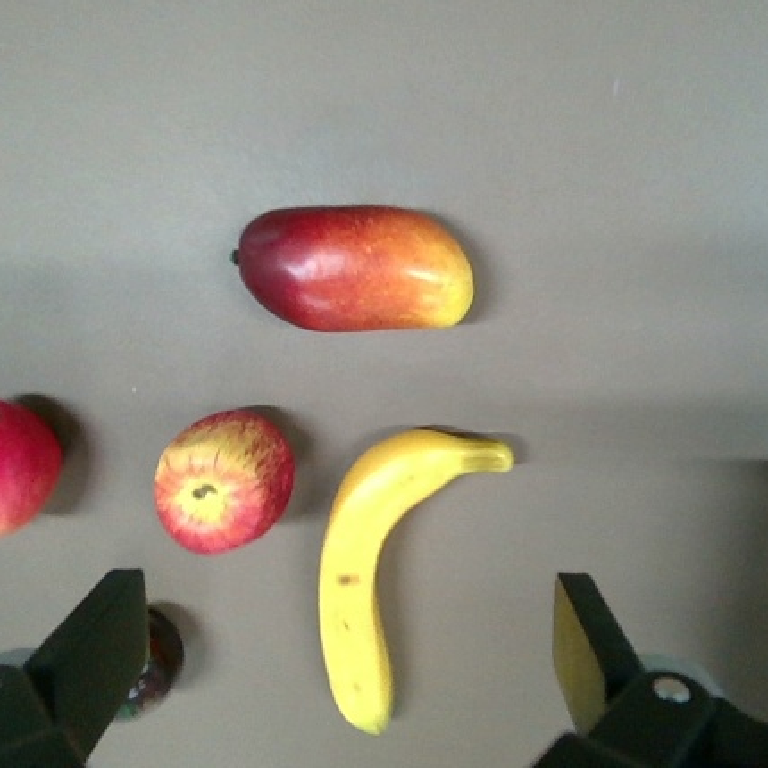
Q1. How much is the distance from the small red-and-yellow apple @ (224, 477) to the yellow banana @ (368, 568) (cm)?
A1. 9.3

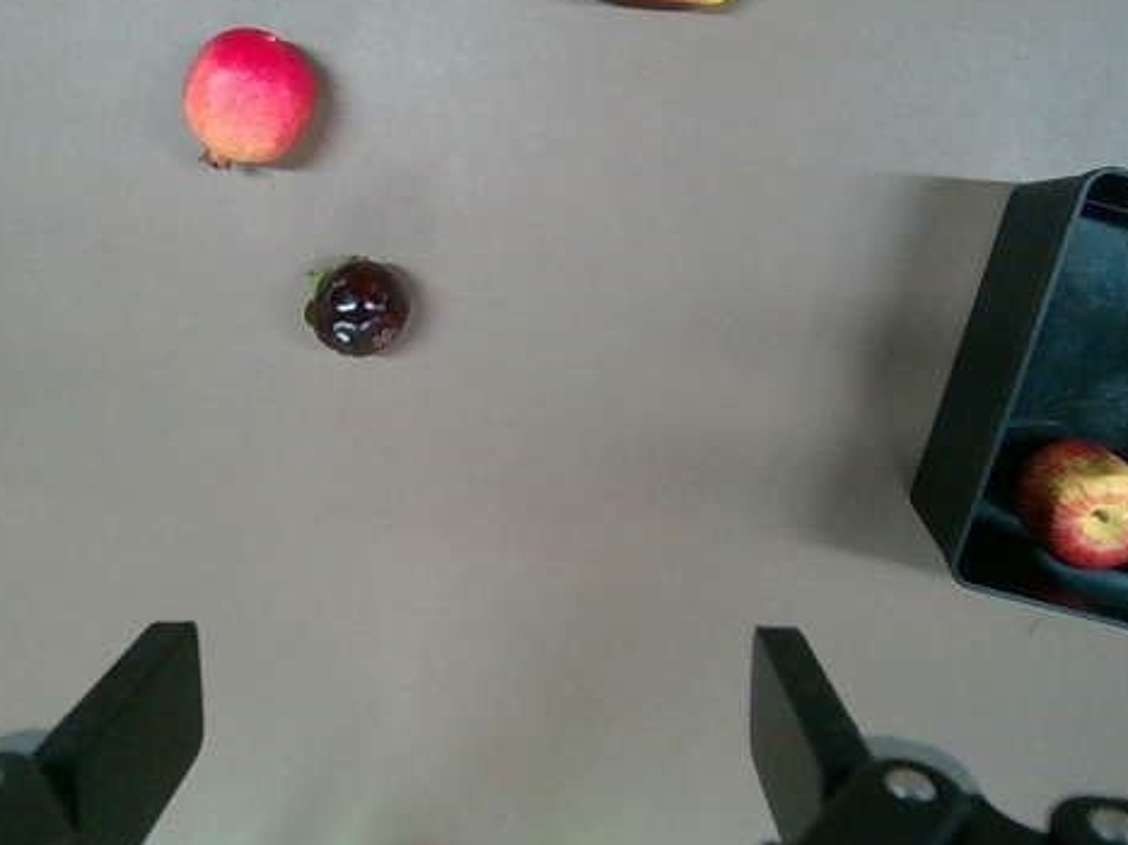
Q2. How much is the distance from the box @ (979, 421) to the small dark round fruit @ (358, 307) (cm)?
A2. 37.2

